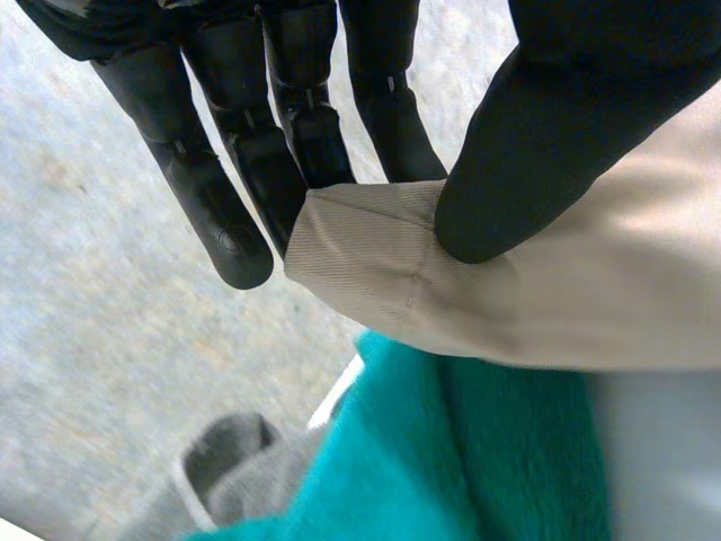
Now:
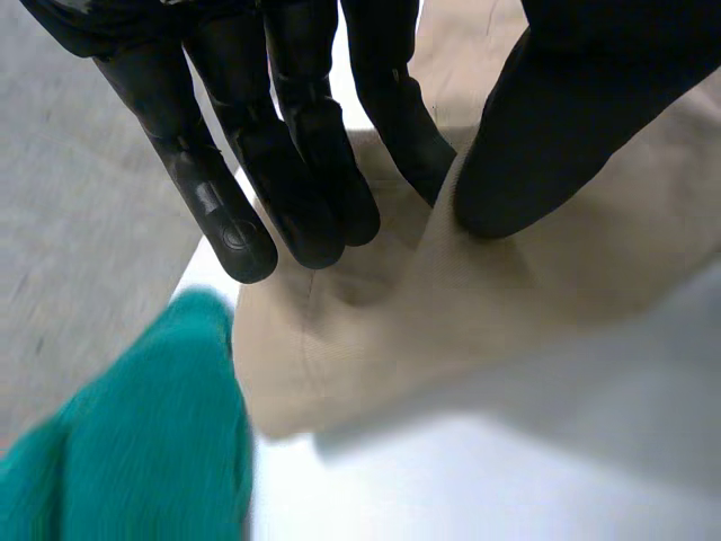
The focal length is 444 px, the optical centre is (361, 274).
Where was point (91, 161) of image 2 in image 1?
[365, 160]
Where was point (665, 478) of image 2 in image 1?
out of view
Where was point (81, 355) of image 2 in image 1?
[324, 326]
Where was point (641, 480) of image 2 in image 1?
out of view
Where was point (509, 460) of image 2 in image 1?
out of view
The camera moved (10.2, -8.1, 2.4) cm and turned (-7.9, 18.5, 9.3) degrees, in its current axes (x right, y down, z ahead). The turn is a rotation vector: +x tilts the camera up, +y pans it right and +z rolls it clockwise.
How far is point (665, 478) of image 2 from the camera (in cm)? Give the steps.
Match in image 1: out of view, so can't triangulate
Estimated depth ≈ 10.4 cm
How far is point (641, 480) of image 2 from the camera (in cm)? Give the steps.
Match in image 1: out of view, so can't triangulate
Estimated depth ≈ 10.7 cm
